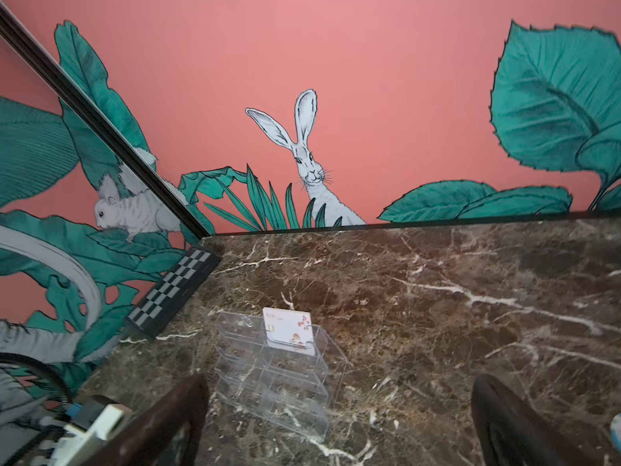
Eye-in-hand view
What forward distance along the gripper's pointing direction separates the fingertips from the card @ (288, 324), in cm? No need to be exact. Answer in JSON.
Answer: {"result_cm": 22}
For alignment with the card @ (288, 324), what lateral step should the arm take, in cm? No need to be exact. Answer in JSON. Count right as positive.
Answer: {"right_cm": -7}
